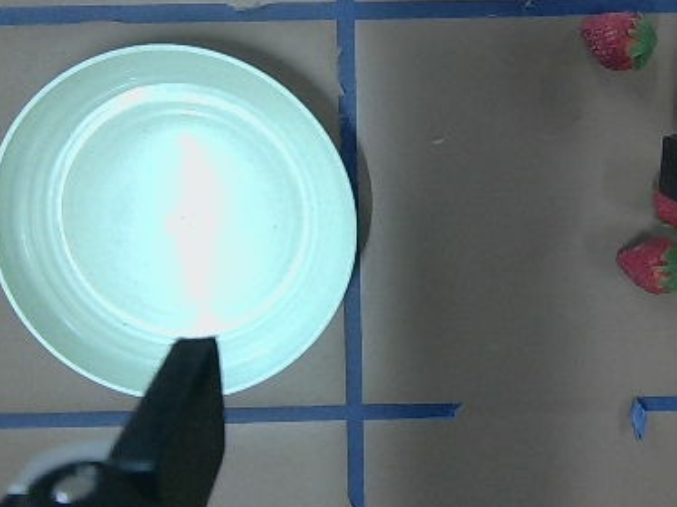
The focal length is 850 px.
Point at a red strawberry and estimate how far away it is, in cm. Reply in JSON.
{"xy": [621, 38], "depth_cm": 43.4}
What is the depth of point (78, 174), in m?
0.467
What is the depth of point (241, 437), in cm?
50.8
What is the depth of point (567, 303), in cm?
49.5
